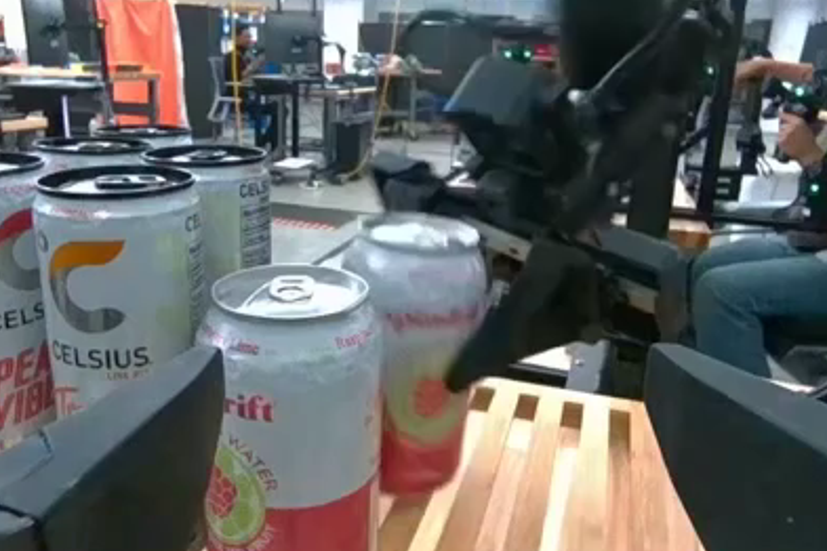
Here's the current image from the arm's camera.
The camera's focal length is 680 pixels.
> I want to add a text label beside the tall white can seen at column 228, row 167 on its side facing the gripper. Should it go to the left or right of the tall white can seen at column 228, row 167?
right
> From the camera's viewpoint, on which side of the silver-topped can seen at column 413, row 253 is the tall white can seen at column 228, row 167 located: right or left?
left
